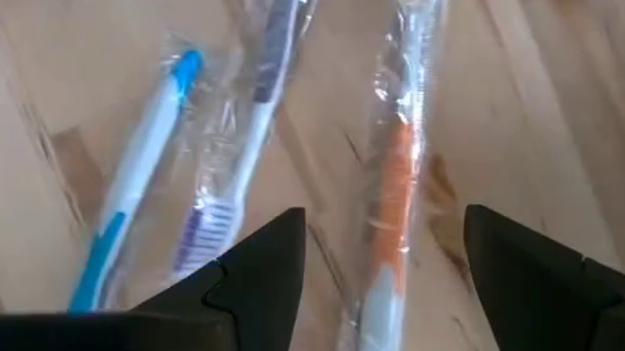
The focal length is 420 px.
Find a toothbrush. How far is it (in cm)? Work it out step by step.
Location: (162, 112)
Endpoints: (116, 174), (147, 186)
Size in the image = √((147 − 116)² + (186 − 174)²) = 33 px
Real size ≈ 1.2 cm
Depth = focal length × real size ÷ size in the image = 420 × 1.2 ÷ 33 = 15.3 cm
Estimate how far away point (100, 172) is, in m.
0.153
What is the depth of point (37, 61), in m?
0.154
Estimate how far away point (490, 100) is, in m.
0.142
